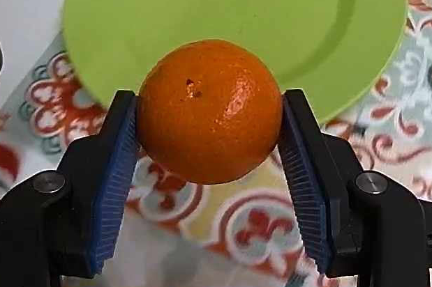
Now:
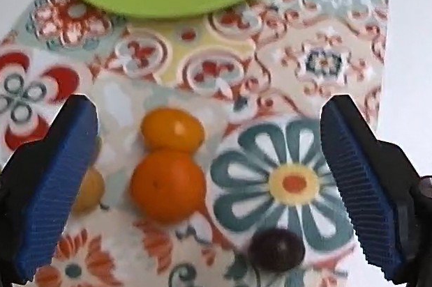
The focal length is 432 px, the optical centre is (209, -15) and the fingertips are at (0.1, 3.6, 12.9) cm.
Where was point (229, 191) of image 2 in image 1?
out of view
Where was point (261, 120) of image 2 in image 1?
out of view
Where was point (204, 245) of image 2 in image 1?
out of view
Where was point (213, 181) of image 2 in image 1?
out of view
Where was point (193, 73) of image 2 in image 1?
[235, 229]
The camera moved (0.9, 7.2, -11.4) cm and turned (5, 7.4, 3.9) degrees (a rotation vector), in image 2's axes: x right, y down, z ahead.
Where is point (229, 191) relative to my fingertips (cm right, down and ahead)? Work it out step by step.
Same point in image 1: out of view, so can't triangulate
Depth by eye ≈ 22.3 cm
Right of the camera ≈ 1.2 cm
Down from the camera ≈ 11.7 cm
From the fingertips = (right, down, depth) - fingertips = (1.2, 11.7, 22.3) - (0.1, 3.6, 12.9) = (1.1, 8.1, 9.4) cm
Between the fingers? no
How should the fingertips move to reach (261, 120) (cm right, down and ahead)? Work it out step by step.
Same point in image 1: out of view, so can't triangulate
Depth by eye ≈ 25.5 cm
Right of the camera ≈ 3.2 cm
Down from the camera ≈ 8.4 cm
From the fingertips = (right, down, depth) - fingertips = (3.2, 8.4, 25.5) - (0.1, 3.6, 12.9) = (3.1, 4.8, 12.6) cm
Between the fingers? no
